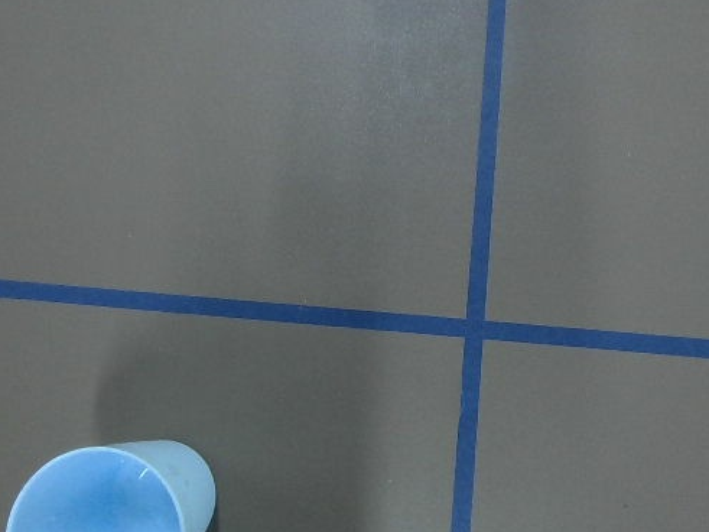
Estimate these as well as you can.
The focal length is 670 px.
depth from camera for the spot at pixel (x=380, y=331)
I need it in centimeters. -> 36.2 cm.
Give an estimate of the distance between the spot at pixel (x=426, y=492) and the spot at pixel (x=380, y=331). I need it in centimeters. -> 8.7 cm.
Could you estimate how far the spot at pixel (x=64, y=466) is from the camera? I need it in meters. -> 0.299 m.
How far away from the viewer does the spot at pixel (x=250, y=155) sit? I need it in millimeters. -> 374 mm.
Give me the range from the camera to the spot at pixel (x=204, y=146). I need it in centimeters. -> 37.7 cm.
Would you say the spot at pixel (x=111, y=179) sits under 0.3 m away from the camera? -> No.
